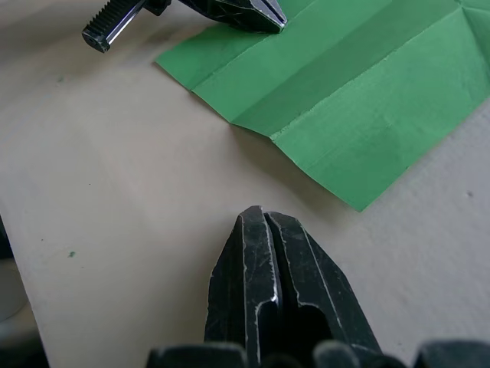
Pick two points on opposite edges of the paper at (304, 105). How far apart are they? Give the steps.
Physical size: about 11.5 cm
Edges: (209, 105), (478, 105)
Size in pixels = 478 - 209 = 269 px
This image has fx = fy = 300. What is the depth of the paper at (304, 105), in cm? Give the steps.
Distance from the camera = focal length * physical size / size in pixels = 300 * 11.5 / 269 = 12.8 cm
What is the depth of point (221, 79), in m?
0.156
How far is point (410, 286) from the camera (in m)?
0.090
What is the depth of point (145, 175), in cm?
13.4
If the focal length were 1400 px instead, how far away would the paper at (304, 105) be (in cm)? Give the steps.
Distance from the camera = focal length * physical size / size in pixels = 1400 * 11.5 / 269 = 59.9 cm
